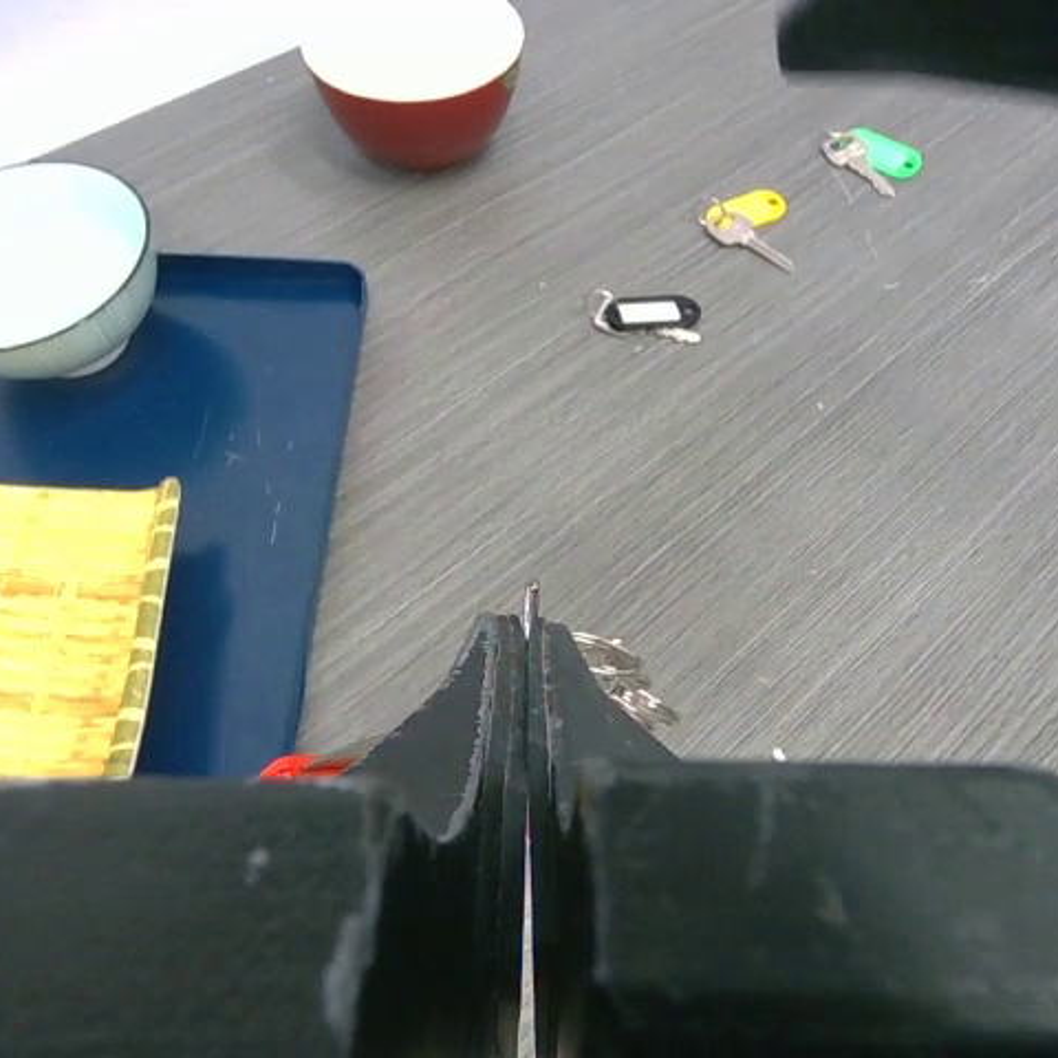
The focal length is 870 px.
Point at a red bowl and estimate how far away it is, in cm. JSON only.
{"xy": [441, 49], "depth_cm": 48.0}
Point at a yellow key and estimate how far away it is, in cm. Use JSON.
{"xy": [765, 208], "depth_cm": 47.5}
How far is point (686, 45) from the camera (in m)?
0.558
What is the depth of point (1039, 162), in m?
0.505
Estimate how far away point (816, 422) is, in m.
0.402
